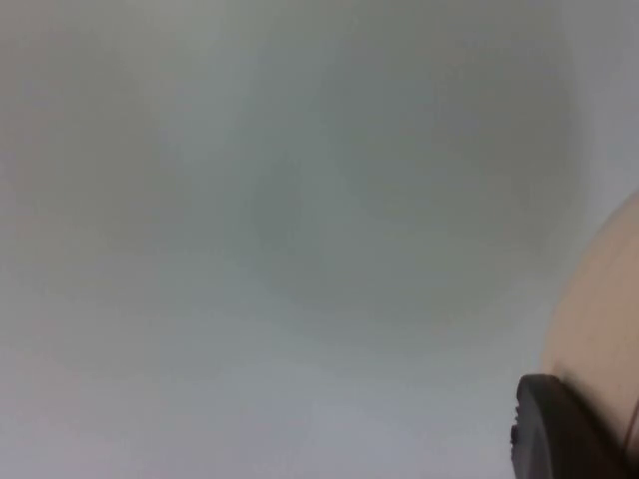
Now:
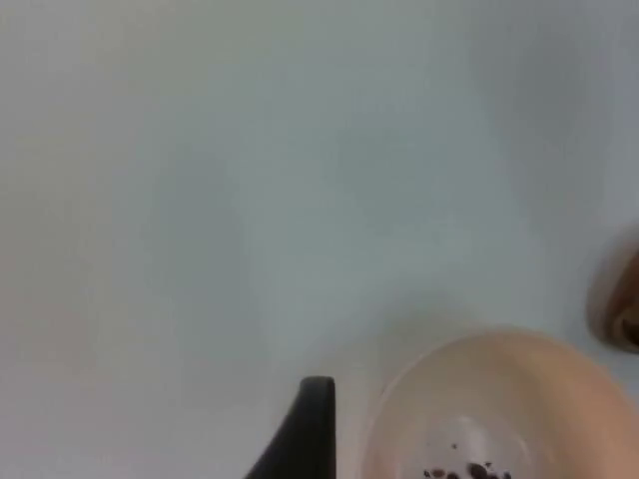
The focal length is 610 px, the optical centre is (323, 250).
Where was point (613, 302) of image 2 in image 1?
out of view
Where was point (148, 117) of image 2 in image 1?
out of view
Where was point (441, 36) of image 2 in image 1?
out of view
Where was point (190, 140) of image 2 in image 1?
out of view
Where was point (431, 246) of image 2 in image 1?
out of view
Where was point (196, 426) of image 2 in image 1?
out of view
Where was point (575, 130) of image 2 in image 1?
out of view
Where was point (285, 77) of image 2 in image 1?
out of view
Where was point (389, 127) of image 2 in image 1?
out of view
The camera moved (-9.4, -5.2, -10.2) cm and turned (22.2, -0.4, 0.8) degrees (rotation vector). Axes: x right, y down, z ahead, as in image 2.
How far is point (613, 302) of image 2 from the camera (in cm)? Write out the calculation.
Match in image 1: out of view, so can't triangulate
Depth ≈ 36.4 cm
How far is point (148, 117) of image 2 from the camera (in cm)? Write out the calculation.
Match in image 1: out of view, so can't triangulate
Depth ≈ 35.8 cm
